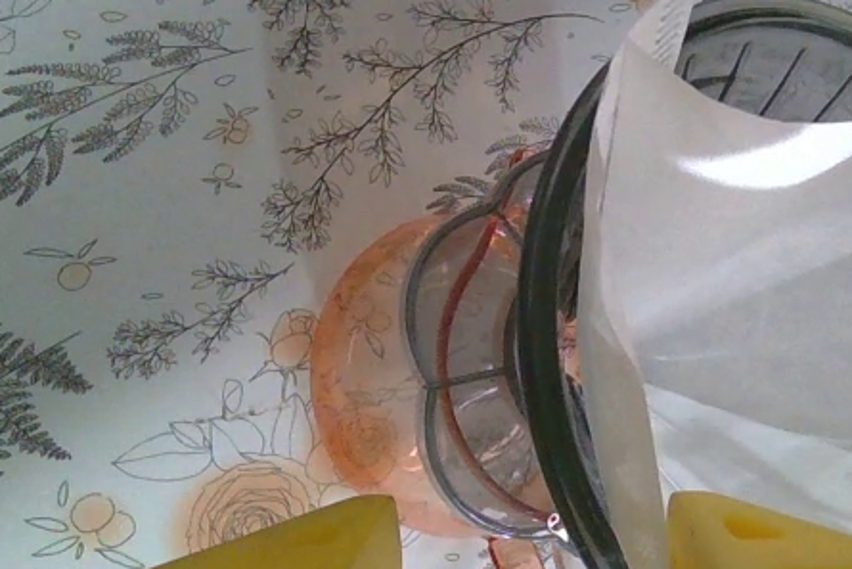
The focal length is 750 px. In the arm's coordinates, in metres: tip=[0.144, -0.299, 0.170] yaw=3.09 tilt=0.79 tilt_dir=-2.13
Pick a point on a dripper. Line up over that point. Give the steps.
Dripper: pixel (548, 330)
Where the gripper would land: (533, 527)
Offset right in the image ≈ 0.001 m
Offset up in the image ≈ 0.024 m
Image right, in the arm's axes = (cos(yaw), sin(yaw)) = (cos(3.09), sin(3.09)) = (-0.999, 0.052)
Image up, in the arm's axes = (-sin(yaw), cos(yaw)) = (-0.052, -0.999)
Move = offset right * image right + offset up * image up = 0.001 * (-0.999, 0.052) + 0.024 * (-0.052, -0.999) = (-0.002, -0.024) m
Target = tip + move = (0.144, -0.299) + (-0.002, -0.024) = (0.142, -0.323) m
Distance to move = sqrt((-0.002)^2 + (-0.024)^2) = 0.024 m
Lined up to begin with (within 0.02 m)? 0.024 >= 0.02, so no
